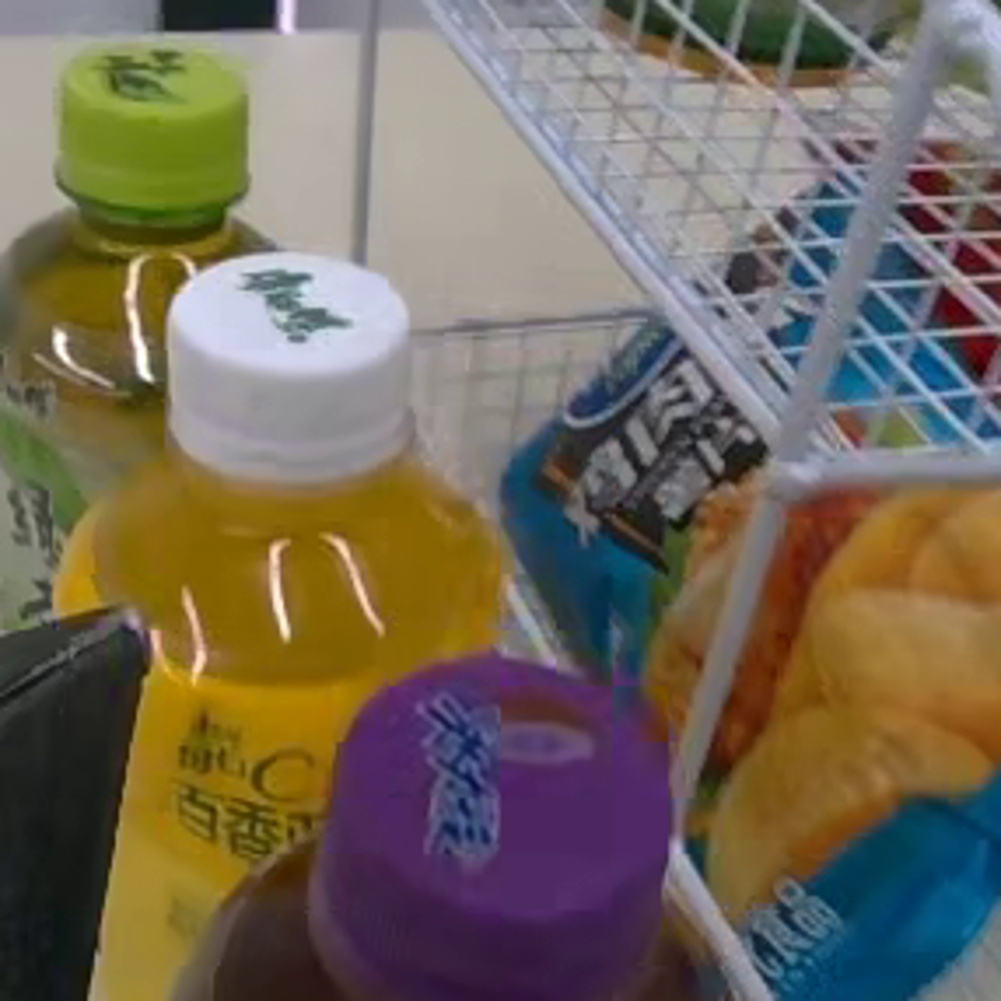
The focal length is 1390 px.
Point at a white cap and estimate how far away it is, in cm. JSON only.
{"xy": [285, 344], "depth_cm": 16.1}
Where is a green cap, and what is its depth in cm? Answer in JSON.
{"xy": [155, 117], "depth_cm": 21.0}
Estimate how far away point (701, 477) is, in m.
0.28
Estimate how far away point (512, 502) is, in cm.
34.3
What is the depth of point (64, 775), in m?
0.08
